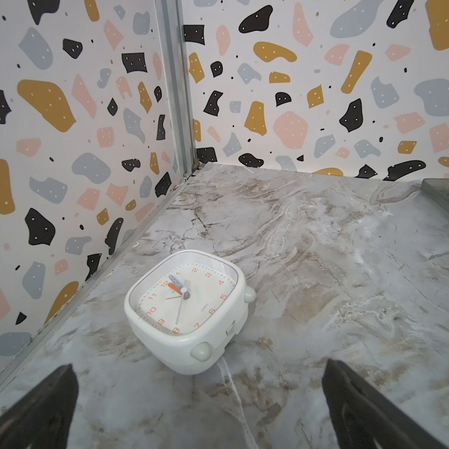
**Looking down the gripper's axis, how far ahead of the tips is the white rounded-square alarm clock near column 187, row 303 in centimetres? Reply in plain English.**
Ignoring sideways offset, the white rounded-square alarm clock near column 187, row 303 is ahead of the fingertips along the gripper's pointing direction by 10.6 cm.

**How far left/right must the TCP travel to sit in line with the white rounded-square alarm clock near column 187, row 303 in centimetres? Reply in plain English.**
The lateral move that lines the hand up with the white rounded-square alarm clock near column 187, row 303 is 1.0 cm left.

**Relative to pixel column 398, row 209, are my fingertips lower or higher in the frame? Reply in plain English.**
In the frame, the fingertips appear lower than pixel column 398, row 209.

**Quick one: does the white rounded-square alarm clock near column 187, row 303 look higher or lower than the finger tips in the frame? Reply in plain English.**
The white rounded-square alarm clock near column 187, row 303 is higher in the frame.

